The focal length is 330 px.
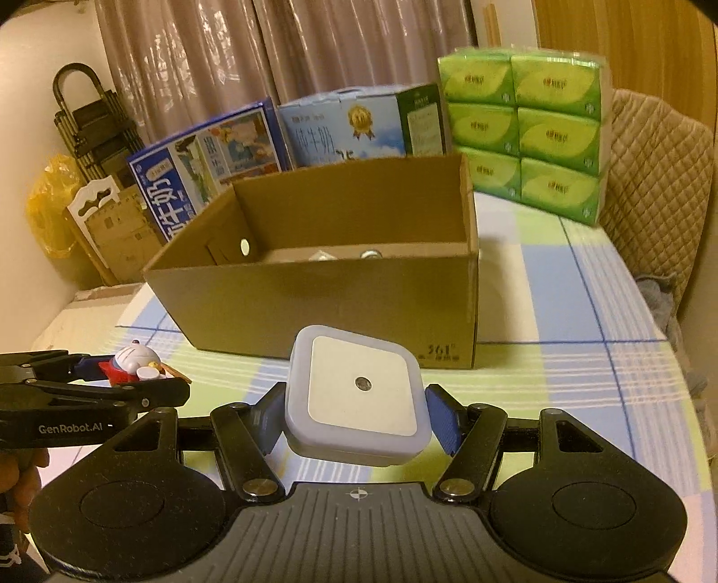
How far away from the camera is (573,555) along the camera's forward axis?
0.034 m

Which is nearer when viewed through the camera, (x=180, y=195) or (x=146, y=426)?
(x=146, y=426)

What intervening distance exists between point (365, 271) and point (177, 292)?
0.697 ft

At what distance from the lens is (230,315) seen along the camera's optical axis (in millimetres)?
327

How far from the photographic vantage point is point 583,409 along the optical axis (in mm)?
242

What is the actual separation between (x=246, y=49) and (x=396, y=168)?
1.355m

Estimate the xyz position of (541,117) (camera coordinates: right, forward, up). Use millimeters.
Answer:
(266, 372, 278)

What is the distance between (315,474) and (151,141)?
207.4 cm

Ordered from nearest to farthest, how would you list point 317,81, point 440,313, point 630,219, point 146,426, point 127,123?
1. point 146,426
2. point 440,313
3. point 630,219
4. point 317,81
5. point 127,123

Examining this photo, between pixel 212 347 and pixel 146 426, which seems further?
pixel 212 347

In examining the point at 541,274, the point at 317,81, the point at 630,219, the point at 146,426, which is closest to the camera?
the point at 146,426

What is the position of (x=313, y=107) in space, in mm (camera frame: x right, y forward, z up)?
(-75, 494, 345)

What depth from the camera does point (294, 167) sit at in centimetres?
61.9

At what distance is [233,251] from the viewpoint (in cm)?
46.9

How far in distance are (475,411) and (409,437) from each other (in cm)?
2.8

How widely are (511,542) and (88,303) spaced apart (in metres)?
1.748

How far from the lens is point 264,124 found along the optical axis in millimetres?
483

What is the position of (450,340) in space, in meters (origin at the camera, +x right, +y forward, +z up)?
(0.080, 0.280, -0.026)

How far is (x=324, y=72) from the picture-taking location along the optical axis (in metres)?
1.153

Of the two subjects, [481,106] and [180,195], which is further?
[180,195]

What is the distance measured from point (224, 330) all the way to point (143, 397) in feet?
0.590

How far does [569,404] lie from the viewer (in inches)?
9.84

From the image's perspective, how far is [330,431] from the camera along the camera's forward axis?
104 mm
